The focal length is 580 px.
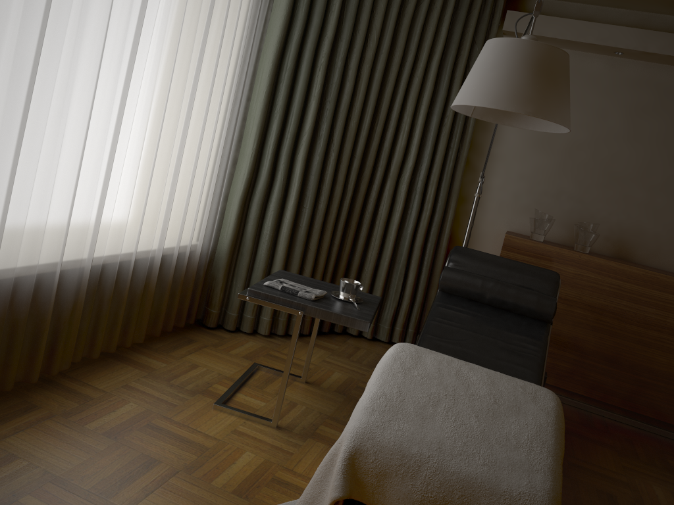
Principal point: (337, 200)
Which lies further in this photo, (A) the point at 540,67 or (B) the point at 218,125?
(B) the point at 218,125

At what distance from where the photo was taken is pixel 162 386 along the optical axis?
97.4 inches

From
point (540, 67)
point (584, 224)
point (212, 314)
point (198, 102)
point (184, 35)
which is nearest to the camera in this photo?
point (540, 67)

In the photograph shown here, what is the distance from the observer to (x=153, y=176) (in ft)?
8.63

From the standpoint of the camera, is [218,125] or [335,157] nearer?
[218,125]

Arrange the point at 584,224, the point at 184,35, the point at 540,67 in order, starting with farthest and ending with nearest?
the point at 584,224 → the point at 184,35 → the point at 540,67

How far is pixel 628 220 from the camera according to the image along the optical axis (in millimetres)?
3752

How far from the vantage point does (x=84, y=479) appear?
5.77ft

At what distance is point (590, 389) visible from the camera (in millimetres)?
3417

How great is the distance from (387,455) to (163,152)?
1647 millimetres

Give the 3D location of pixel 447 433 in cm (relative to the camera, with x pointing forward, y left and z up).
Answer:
(171, -33, -69)

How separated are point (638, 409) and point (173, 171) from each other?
2901 mm

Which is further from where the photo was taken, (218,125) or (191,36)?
(218,125)

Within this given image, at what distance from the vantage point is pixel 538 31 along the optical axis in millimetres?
3705

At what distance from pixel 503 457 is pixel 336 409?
1.13 meters

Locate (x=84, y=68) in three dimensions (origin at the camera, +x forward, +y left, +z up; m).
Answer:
(2.09, 0.91, 0.47)

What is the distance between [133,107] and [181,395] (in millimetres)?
1212

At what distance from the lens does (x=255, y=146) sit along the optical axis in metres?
3.20

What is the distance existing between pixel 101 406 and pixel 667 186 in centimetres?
345

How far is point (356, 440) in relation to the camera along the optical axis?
169 centimetres

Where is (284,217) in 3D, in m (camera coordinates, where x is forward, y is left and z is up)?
(3.35, 0.30, -0.10)

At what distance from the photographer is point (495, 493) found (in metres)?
1.57

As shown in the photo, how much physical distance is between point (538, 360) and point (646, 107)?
2009mm
